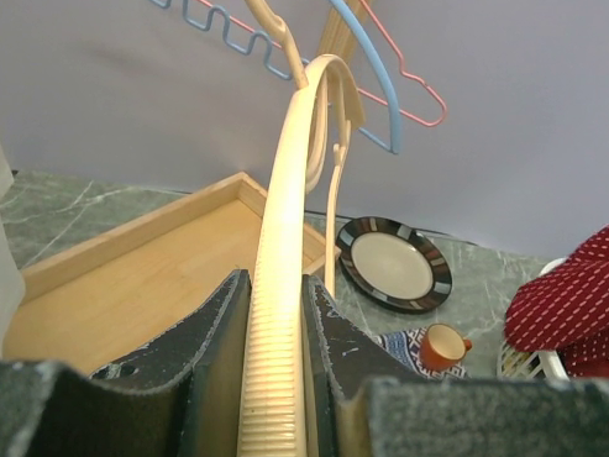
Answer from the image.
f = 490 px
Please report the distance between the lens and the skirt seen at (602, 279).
approx. 630 mm

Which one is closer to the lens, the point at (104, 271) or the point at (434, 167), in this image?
the point at (104, 271)

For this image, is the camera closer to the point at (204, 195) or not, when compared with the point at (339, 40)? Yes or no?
no

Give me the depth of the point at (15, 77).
approx. 682 mm

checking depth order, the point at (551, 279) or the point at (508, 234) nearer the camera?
the point at (551, 279)

